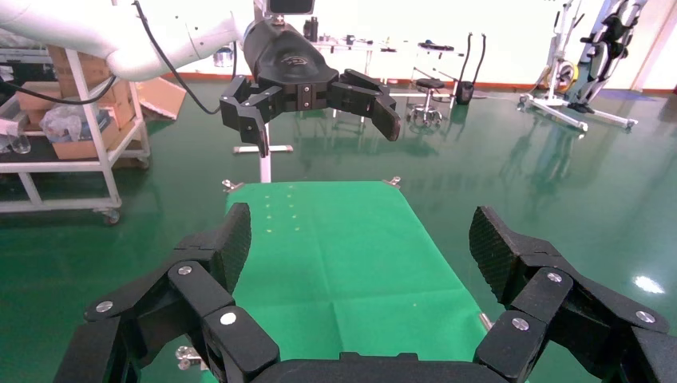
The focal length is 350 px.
> For this image, determine the depth of the surface at <40, 347>. Report lengths in cm. Tell me briefly.
Estimated at 81.4 cm.
> Figure out the depth difference between the green cloth at <352, 255> and the closer surface at <416, 347>
Report lengths in cm. Answer in a sentence.
I'd say 21.7 cm.
> What's the camera depth reading for the surface at <383, 321>? Report lengths in cm. Tell me briefly.
Depth: 70.8 cm.
> Find the distance between the surface at <350, 22> and the camera. Report lengths in cm. Answer in a sentence.
The surface at <350, 22> sits about 289.5 cm away.
> How far does the surface at <322, 234> lie from the point of view of this shot? Report lengths in cm. Answer in a sentence.
I'd estimate 94.7 cm.
> Is the surface at <59, 196> nearer the camera than the surface at <413, 65>, or is it the reverse? Answer in a sentence.
The surface at <59, 196> is closer to the camera.
